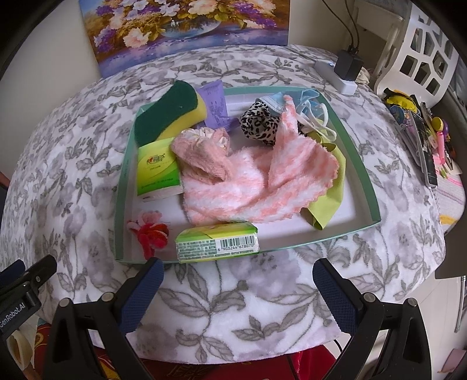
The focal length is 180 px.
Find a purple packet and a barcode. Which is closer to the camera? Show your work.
Purple packet: pixel (211, 93), depth ≈ 21.3 cm
Barcode: pixel (234, 242), depth ≈ 13.3 cm
Depths: 13.3 < 21.3
Closer to the camera: barcode
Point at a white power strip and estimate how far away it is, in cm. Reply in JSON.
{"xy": [325, 67], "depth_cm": 28.8}
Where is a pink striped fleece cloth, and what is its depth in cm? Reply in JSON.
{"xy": [268, 185], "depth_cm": 18.6}
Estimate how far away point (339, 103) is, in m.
0.27
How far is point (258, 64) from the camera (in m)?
0.31
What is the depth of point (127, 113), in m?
0.26
